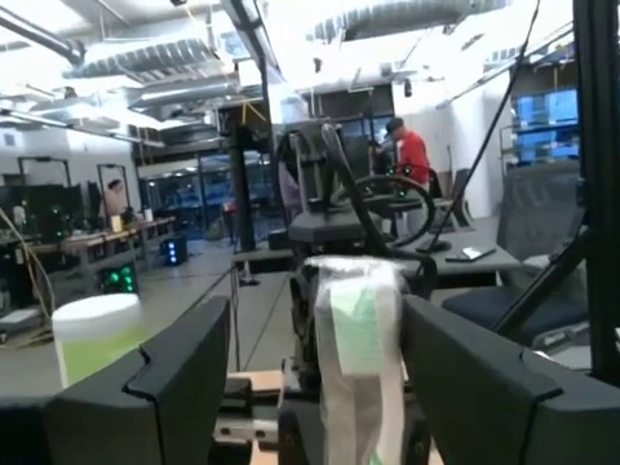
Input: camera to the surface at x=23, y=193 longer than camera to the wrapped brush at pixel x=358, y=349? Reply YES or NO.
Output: YES
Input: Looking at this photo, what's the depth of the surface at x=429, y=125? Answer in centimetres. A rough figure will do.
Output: It's roughly 550 centimetres from the lens.
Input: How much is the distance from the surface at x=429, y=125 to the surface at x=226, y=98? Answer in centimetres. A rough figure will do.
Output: Approximately 271 centimetres.
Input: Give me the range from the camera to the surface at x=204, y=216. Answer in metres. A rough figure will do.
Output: I'd say 5.86 metres.
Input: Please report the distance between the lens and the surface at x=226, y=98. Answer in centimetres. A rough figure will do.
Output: Roughly 569 centimetres from the viewpoint.
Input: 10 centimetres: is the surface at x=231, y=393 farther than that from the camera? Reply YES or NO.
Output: YES
